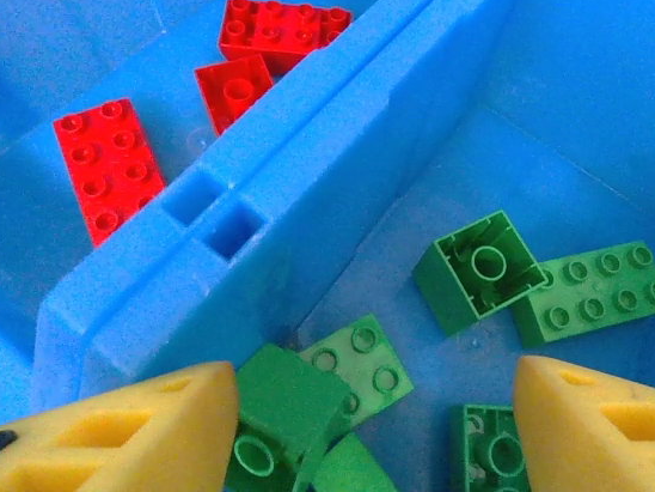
- If a robot told to pick up whichever of the green brick at x=360, y=353 or the green lego at x=606, y=287 is on the left grabbed the wrong one, which did it grab?
A: the green brick B: the green lego
- B
- Suppose each object is pasted where the other one was. Is the green lego at x=606, y=287 now to the right or left of the green brick at x=360, y=353?
A: left B: right
- A
- Looking from the bottom of the picture upward, is the red lego at x=115, y=175 seen earlier than the green brick at x=360, y=353?
A: yes B: no
- B
- Suppose the red lego at x=115, y=175 is slid to the right in the camera's view while the gripper stays still. Relative to the gripper, is the red lego at x=115, y=175 moving away from it or toward it?
A: toward it B: away from it
- A
